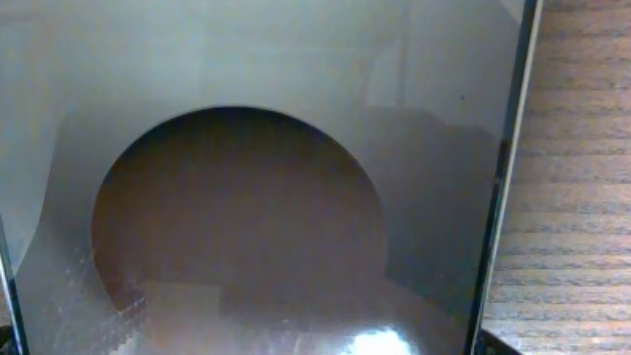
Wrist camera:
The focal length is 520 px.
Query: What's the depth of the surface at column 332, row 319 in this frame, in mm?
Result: 91 mm from the camera.
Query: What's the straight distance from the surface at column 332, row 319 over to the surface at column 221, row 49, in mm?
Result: Close to 49 mm.
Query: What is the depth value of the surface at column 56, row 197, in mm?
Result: About 78 mm.
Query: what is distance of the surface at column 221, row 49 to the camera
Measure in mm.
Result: That's 73 mm.
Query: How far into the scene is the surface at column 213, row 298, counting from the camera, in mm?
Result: Around 87 mm.
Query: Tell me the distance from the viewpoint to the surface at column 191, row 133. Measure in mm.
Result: About 77 mm.
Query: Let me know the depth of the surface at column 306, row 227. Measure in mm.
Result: Approximately 84 mm.
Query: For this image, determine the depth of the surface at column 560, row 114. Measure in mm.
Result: About 88 mm.
